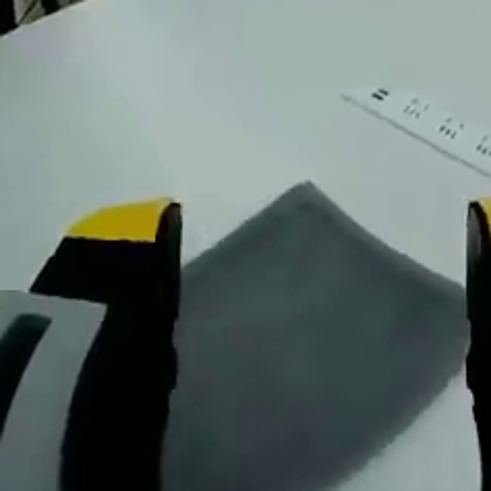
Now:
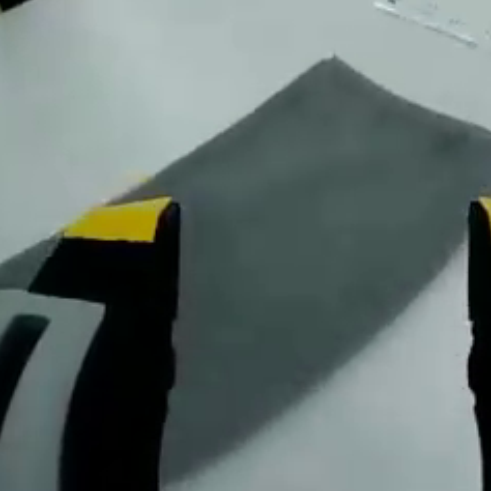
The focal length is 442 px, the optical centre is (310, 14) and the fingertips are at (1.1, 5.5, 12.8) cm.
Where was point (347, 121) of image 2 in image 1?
[317, 261]
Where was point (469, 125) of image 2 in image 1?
[448, 281]
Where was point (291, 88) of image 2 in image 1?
[264, 215]
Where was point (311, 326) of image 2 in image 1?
[294, 461]
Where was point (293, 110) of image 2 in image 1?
[267, 243]
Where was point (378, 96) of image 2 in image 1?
[354, 235]
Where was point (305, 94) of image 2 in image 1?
[279, 225]
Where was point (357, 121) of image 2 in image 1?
[328, 263]
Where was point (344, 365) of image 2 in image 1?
out of view
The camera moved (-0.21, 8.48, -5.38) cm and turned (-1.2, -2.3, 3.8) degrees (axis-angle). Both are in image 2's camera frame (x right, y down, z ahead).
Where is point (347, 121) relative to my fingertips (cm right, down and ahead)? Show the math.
Same point in image 1: (317, 261)
Lens distortion: too large to triangulate
Estimated depth ≈ 33.7 cm
Right of the camera ≈ 2.9 cm
Down from the camera ≈ 8.3 cm
Offset = (right, down, depth) − fingertips = (2.9, 8.3, 33.7) − (1.1, 5.5, 12.8) = (1.8, 2.8, 20.9) cm
Between the fingers? no
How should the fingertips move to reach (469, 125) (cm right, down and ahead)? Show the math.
Same point in image 1: (448, 281)
Lens distortion: too large to triangulate
Estimated depth ≈ 29.3 cm
Right of the camera ≈ 11.3 cm
Down from the camera ≈ 7.9 cm
Offset = (right, down, depth) − fingertips = (11.3, 7.9, 29.3) − (1.1, 5.5, 12.8) = (10.2, 2.4, 16.5) cm
Between the fingers? no
